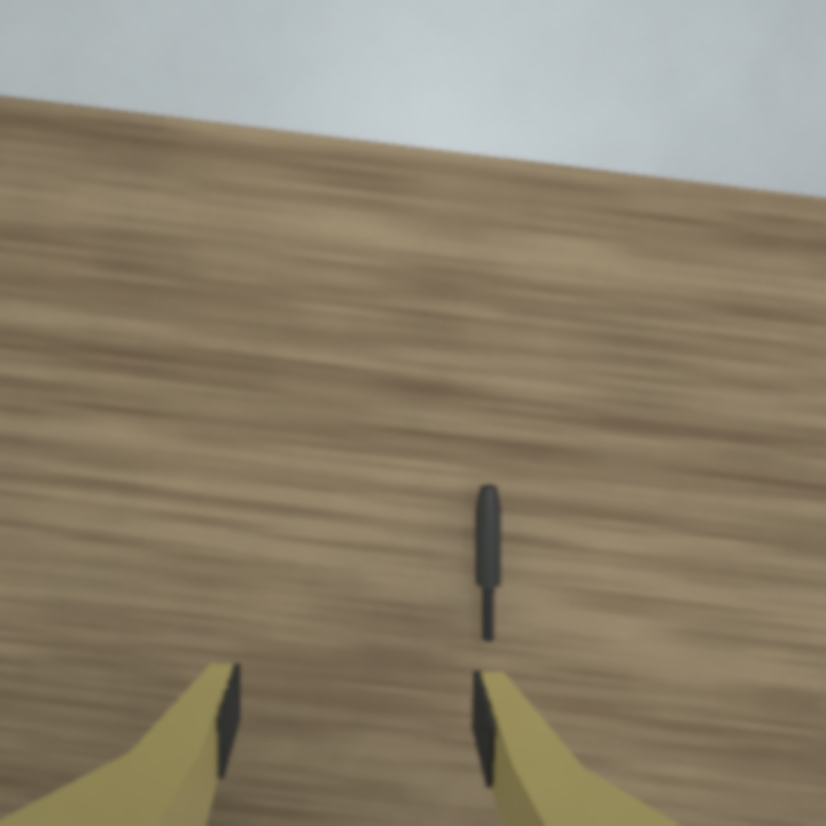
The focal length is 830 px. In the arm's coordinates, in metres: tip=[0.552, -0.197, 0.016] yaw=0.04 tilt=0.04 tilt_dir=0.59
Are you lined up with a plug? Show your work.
Plug: pixel (487, 554)
Going straight down, the gripper lands at: (348, 561)
Gap right in the picture: about 0.041 m
Gap up in the picture: about 0.005 m
Picture right, in the arm's axes = (cos(yaw), sin(yaw)) = (cos(0.04), sin(0.04)) = (0.999, 0.040)
Picture up, in the arm's axes = (-sin(yaw), cos(yaw)) = (-0.040, 0.999)
Move = gap right * picture right + gap up * picture up = 0.041 * (0.999, 0.040) + 0.005 * (-0.040, 0.999) = (0.041, 0.007) m
Target = tip + move = (0.552, -0.197) + (0.041, 0.007) = (0.593, -0.190) m
Length of the move = sqrt(0.041^2 + 0.007^2) = 0.042 m
Lined up (within 0.02 m)? 0.042 >= 0.02, so no
